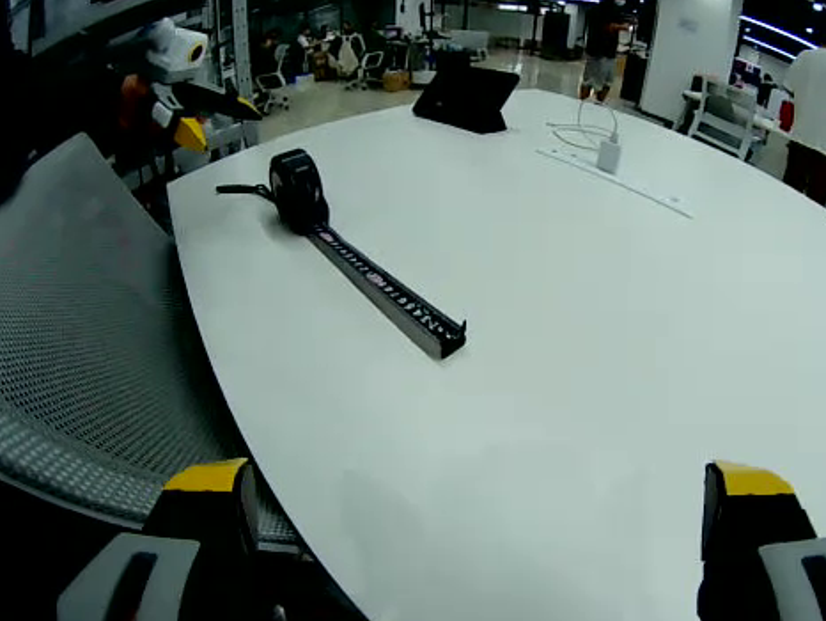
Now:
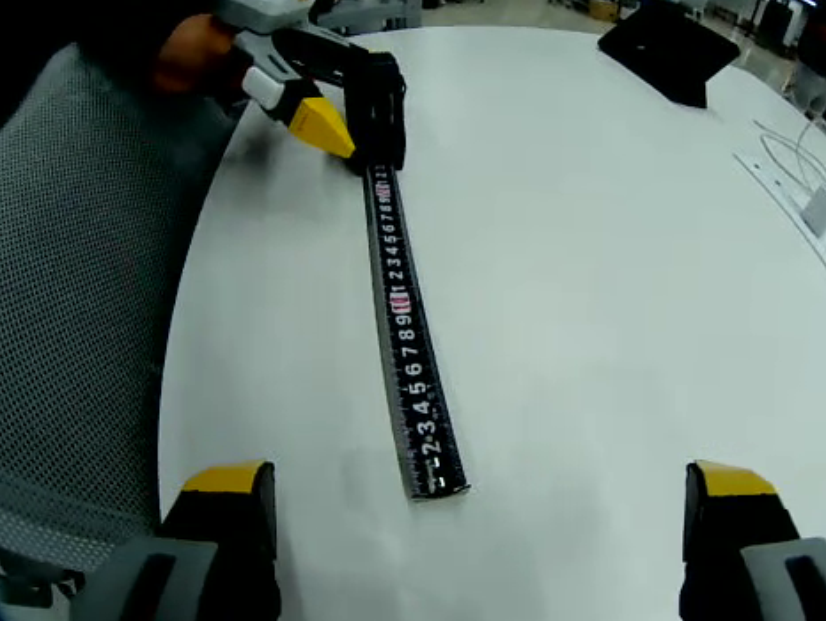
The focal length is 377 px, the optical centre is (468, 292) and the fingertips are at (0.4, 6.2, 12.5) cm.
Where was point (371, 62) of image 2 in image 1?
[283, 160]
